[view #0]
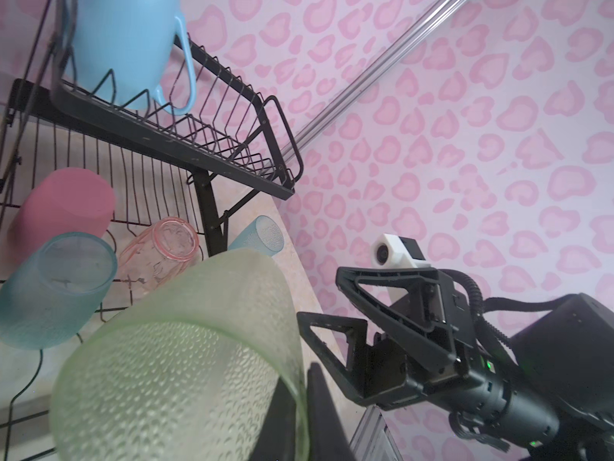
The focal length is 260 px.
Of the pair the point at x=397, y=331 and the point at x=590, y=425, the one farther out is the point at x=590, y=425.
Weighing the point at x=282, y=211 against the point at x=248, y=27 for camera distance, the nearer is the point at x=248, y=27.
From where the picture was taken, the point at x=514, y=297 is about 60cm away.
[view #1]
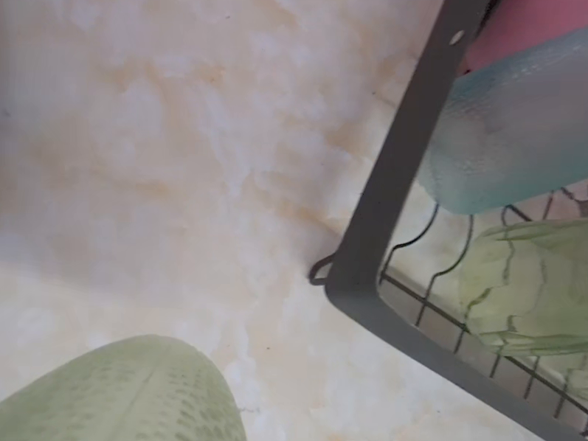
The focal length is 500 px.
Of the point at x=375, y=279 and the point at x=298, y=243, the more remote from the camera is the point at x=298, y=243.
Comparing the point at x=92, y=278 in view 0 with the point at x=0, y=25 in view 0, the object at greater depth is the point at x=0, y=25 in view 0.
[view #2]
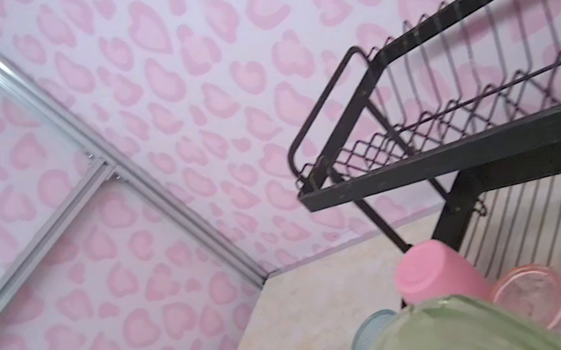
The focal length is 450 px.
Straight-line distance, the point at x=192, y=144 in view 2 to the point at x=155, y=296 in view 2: 30cm.
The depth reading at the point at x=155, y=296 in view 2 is 90cm.
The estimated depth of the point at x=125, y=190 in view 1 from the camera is 27cm.
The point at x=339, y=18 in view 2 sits 59cm from the camera.
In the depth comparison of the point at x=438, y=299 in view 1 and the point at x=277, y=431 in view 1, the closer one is the point at x=277, y=431 in view 1.
